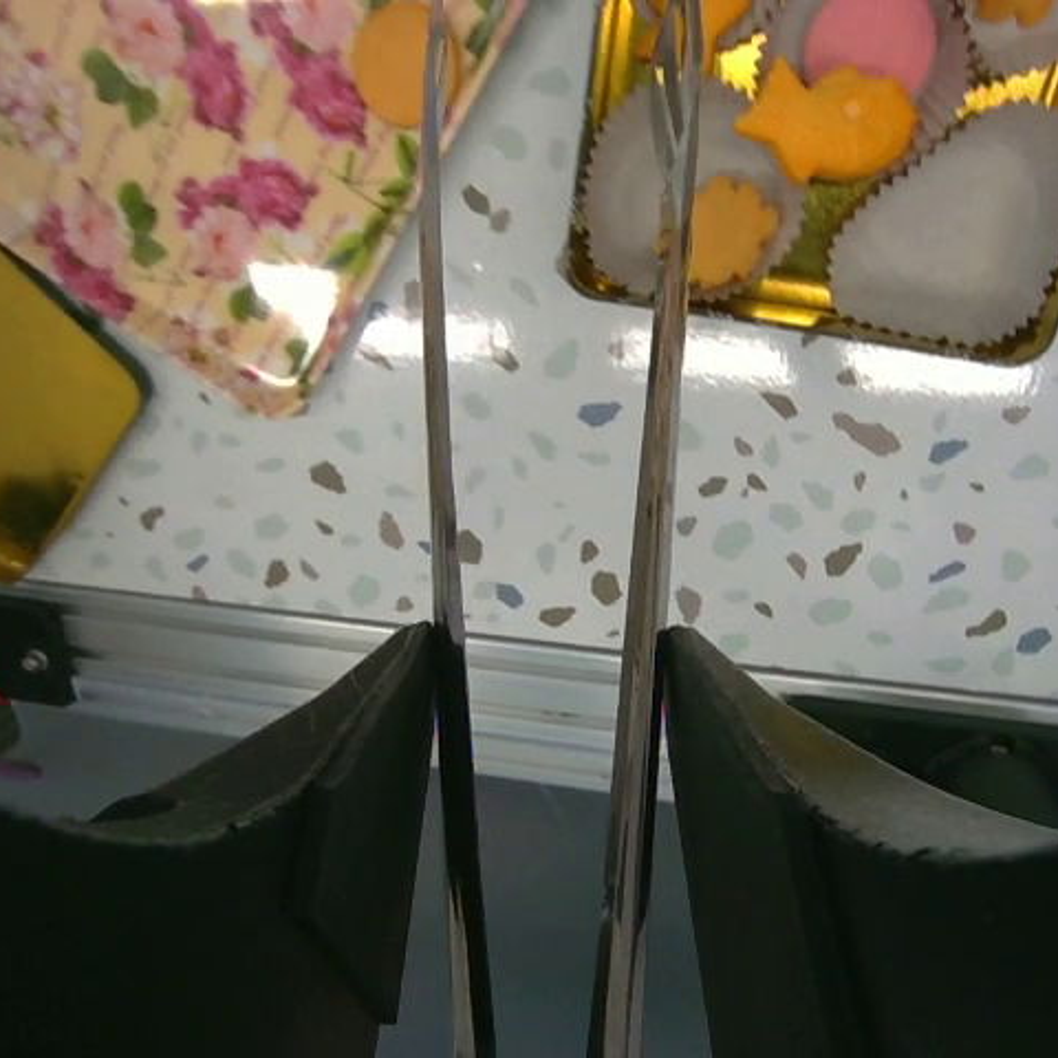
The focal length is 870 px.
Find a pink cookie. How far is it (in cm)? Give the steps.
Location: (884, 38)
Edge pixels: (803, 49), (935, 49)
Size in pixels = 935 − 803 = 132 px
Physical size ≈ 4.3 cm
Distance = focal length × physical size ÷ size in pixels = 870 × 4.3 ÷ 132 = 28.3 cm
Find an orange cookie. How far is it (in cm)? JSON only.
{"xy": [391, 42], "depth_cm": 32.5}
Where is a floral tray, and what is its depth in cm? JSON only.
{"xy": [184, 159], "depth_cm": 36.7}
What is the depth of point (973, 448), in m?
0.361
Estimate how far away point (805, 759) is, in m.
0.088
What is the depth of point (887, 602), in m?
0.400
